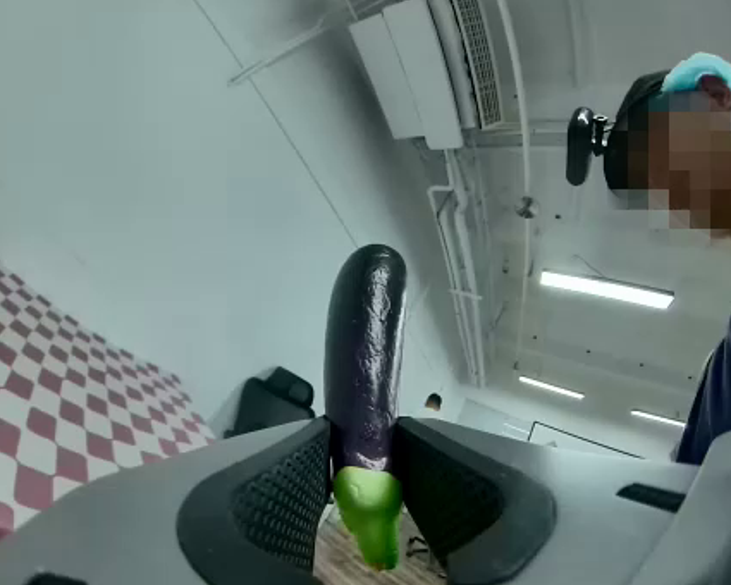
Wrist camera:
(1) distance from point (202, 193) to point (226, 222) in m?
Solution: 0.19
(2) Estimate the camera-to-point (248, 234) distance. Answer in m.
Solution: 1.29
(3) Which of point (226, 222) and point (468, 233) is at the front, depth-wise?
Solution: point (226, 222)
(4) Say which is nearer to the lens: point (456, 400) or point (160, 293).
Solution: point (160, 293)
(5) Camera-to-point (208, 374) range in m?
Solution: 1.24
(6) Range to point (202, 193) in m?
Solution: 1.05
